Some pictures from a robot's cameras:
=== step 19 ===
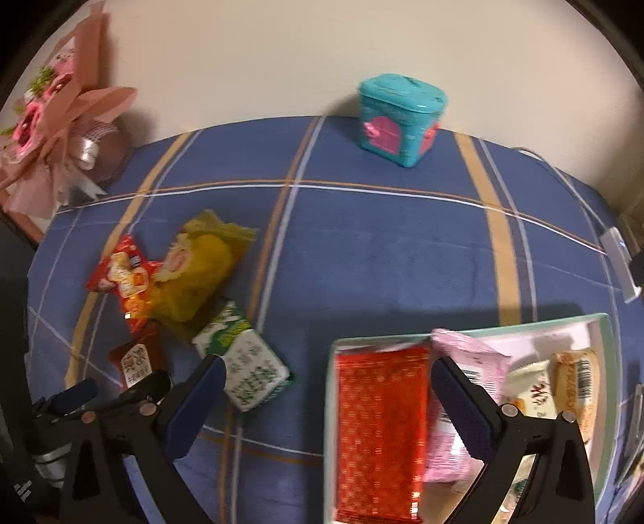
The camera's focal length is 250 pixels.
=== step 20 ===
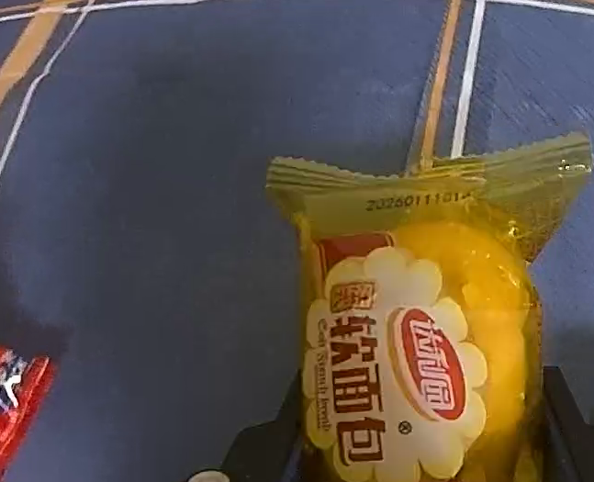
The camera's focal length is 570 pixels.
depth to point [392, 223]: 4.0 inches.
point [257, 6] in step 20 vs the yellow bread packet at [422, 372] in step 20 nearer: The yellow bread packet at [422, 372] in step 20.
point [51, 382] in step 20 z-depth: 7.1 inches.
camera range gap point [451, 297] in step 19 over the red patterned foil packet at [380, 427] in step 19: 2.1 inches.
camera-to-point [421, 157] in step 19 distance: 9.4 inches.
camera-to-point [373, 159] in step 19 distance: 9.5 inches.
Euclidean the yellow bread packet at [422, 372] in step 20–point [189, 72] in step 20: 6.8 inches.
